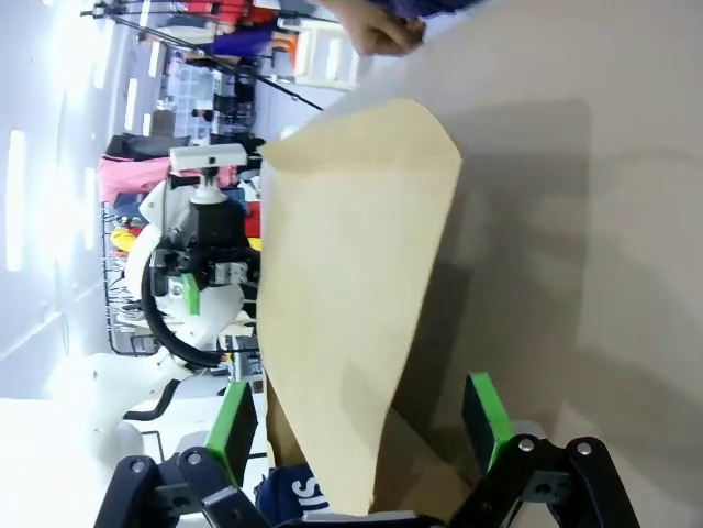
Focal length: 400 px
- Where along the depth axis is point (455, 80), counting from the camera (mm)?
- 206 millimetres
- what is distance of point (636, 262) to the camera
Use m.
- 0.116 metres
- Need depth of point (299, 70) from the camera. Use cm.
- 224.9 centimetres
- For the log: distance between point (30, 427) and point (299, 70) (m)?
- 2.501 metres
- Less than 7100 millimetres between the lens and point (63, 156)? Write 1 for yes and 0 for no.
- 1
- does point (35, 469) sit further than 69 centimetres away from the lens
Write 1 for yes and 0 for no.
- 1
